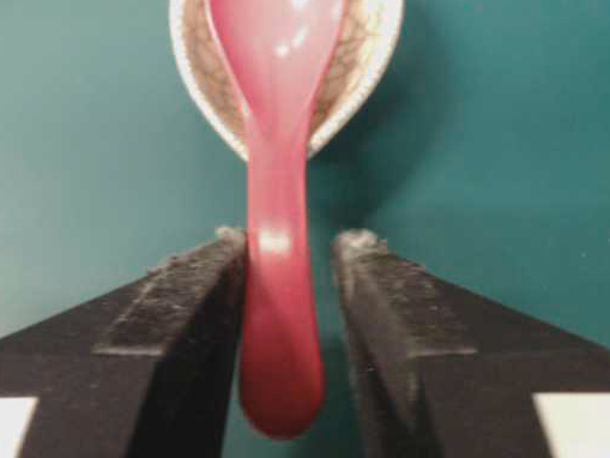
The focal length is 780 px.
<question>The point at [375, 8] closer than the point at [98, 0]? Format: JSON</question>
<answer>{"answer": true}</answer>
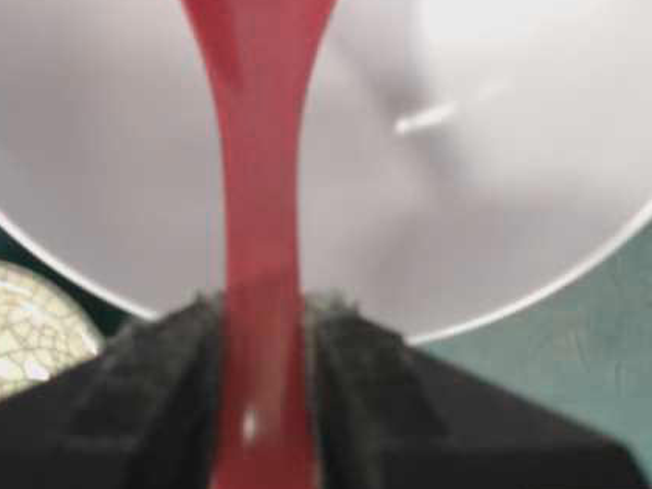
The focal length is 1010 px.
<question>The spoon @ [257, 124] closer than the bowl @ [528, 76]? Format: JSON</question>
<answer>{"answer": true}</answer>
